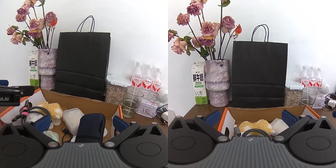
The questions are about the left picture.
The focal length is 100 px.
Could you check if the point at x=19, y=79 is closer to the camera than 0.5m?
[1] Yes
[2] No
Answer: 2
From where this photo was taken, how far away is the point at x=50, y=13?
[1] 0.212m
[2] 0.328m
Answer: 2
